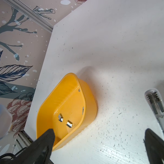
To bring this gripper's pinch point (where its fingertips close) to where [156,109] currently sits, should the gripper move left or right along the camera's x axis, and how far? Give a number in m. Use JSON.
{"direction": "right", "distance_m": 0.118}

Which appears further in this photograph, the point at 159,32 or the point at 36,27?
the point at 36,27

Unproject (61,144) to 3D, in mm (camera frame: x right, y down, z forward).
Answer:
(-55, 168, 282)

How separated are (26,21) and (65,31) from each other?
1.055 ft

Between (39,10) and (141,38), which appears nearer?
(141,38)

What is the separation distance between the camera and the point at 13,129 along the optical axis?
66.7cm

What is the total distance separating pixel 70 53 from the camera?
0.467m

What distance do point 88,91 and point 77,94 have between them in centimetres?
7.6

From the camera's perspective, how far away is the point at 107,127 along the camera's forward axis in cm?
23.2

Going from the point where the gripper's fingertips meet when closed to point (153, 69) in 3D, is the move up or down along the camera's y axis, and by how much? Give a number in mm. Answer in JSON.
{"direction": "up", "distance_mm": 76}

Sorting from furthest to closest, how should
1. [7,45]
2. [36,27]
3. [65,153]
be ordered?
1. [36,27]
2. [7,45]
3. [65,153]

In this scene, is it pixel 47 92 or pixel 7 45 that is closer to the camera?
pixel 47 92

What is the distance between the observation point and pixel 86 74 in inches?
13.58

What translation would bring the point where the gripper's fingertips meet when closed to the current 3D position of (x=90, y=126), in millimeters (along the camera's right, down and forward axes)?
(10, 74, 182)

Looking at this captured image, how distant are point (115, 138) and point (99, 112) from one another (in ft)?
0.245

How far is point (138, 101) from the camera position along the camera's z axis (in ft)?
0.623

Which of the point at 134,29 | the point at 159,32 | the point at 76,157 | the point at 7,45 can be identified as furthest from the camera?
the point at 7,45

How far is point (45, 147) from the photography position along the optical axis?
8.9 centimetres

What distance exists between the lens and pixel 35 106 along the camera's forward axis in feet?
1.954

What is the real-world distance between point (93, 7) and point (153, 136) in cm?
50.9

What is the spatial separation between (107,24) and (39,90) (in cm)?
52.2

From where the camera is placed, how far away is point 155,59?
182 millimetres

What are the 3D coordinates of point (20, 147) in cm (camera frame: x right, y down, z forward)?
(-33.4, 34.6, 59.8)

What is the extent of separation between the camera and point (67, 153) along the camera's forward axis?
12.43 inches

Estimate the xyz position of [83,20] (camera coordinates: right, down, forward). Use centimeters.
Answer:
(1.1, -28.7, 46.1)

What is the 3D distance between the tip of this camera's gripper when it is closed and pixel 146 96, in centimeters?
12.2

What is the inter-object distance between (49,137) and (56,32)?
2.308 ft
